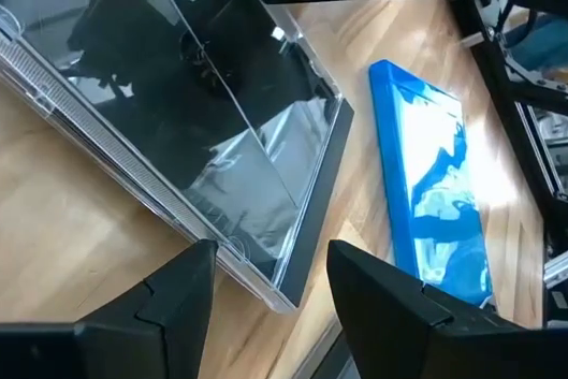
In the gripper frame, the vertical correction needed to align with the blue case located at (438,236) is 2 inches down.
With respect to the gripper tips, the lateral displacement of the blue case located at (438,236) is 5 inches to the right.
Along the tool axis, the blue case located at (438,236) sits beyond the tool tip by 5 inches.
